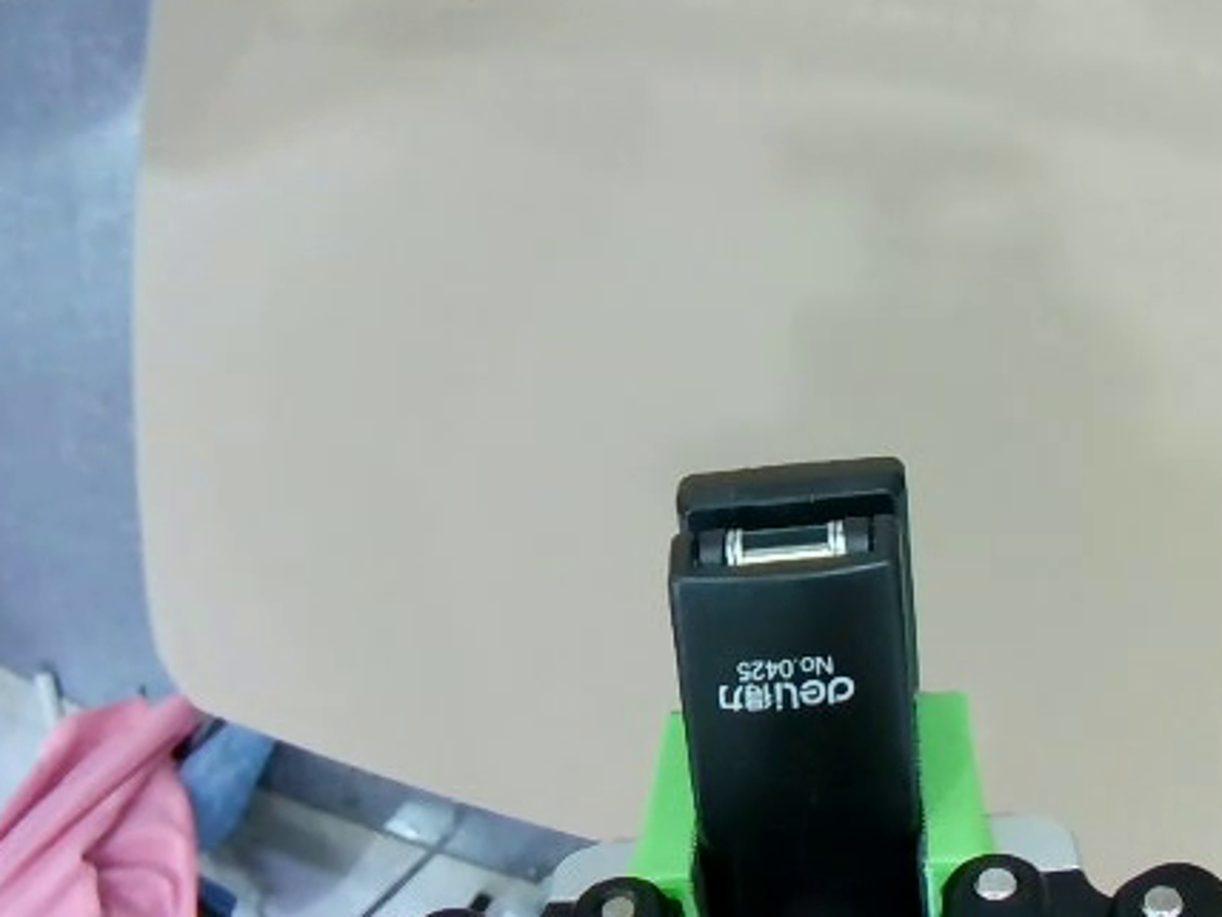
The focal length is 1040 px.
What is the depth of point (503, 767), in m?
0.454
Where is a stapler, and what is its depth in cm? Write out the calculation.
Position in the image: (795, 841)
Opposite edges: (694, 804), (919, 789)
Size in pixels = sqrt((919 - 694)^2 + (804 - 789)^2) = 225 px
Real size ≈ 2.7 cm
Distance = focal length * real size / size in pixels = 1040 * 2.7 / 225 = 12.5 cm
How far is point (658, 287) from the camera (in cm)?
37.4
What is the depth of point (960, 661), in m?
0.389
